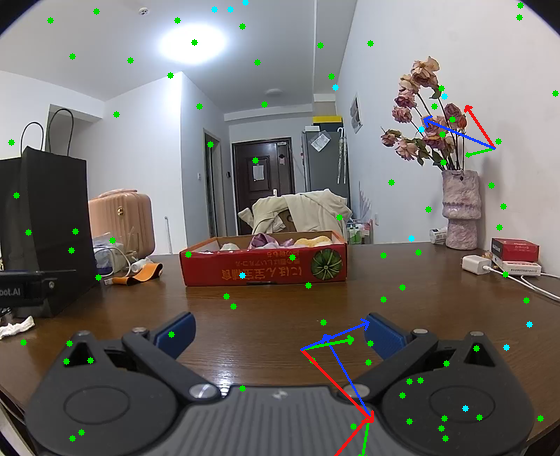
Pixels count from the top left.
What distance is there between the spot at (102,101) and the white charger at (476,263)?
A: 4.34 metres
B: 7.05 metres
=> A: 4.34 metres
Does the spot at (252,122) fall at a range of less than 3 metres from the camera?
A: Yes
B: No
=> B: No
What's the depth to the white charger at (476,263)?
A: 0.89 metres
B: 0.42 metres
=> B: 0.42 metres
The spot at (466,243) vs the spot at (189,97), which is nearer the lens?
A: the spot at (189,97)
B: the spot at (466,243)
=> B: the spot at (466,243)
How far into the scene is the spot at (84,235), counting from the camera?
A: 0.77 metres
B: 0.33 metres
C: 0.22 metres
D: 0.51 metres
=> D: 0.51 metres
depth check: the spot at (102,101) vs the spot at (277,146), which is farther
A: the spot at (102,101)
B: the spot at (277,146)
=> B: the spot at (277,146)
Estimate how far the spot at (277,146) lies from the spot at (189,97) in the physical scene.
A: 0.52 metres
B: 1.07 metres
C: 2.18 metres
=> C: 2.18 metres
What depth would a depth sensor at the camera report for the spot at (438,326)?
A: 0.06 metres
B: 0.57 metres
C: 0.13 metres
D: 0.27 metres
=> D: 0.27 metres
